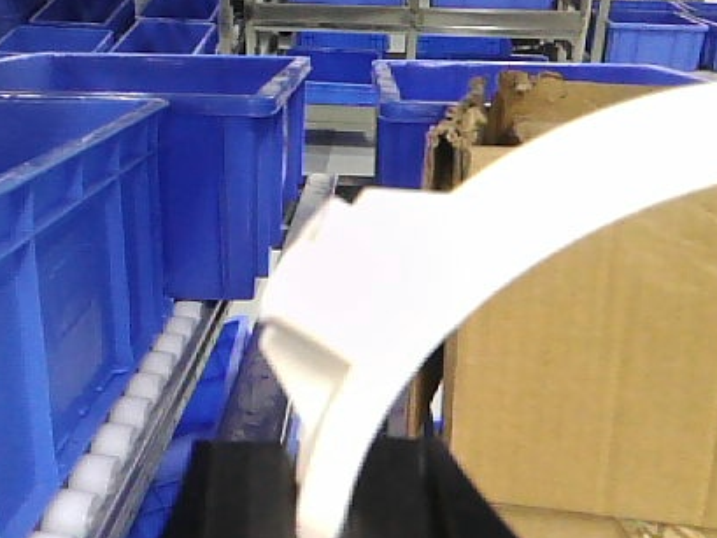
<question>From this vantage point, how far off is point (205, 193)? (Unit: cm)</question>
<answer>about 66.5 centimeters</answer>
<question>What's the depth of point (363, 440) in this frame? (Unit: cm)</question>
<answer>about 9.8 centimeters</answer>
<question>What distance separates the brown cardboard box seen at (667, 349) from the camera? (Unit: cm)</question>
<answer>about 35.4 centimeters</answer>
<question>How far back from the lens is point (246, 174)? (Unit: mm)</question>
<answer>about 667 millimeters</answer>
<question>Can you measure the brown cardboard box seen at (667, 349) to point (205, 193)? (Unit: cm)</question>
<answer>about 40.3 centimeters</answer>
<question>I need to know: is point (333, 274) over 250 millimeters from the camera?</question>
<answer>no</answer>
